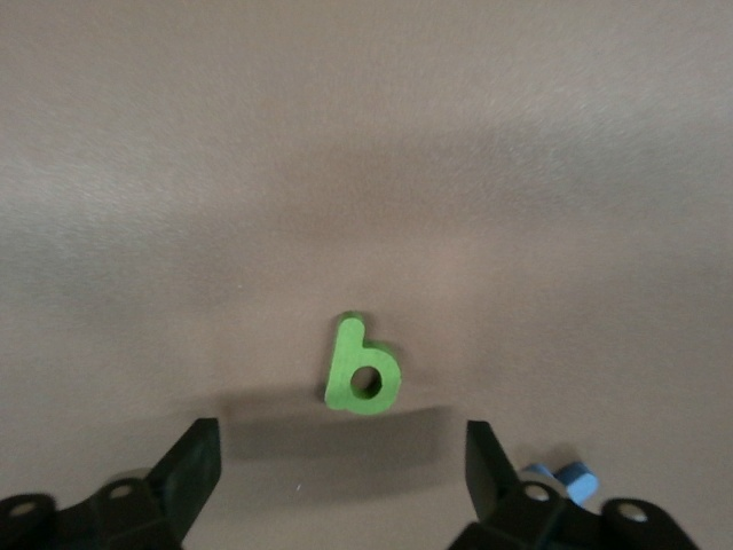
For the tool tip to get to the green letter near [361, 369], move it 7 mm to the right, 32 mm up and 8 mm back.
